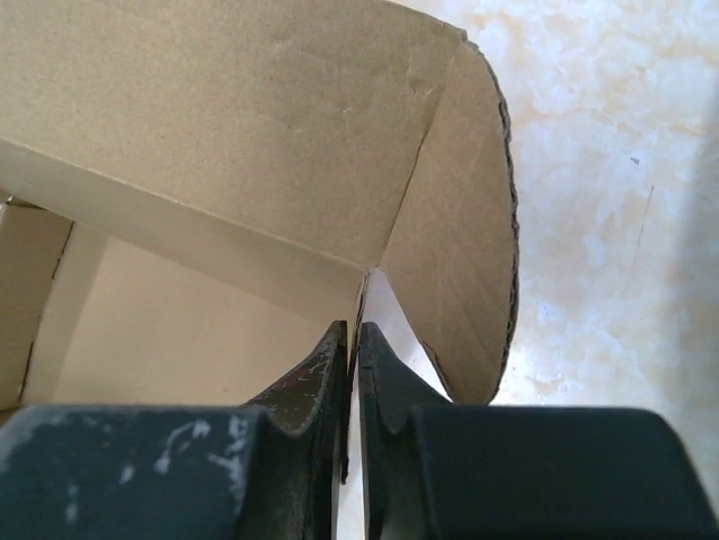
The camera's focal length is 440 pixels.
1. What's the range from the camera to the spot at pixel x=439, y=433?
The camera is 3.4 cm from the spot at pixel x=439, y=433.
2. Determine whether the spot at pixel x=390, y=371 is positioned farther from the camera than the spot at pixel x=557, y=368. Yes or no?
no
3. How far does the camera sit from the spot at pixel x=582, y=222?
32.8 cm, roughly.
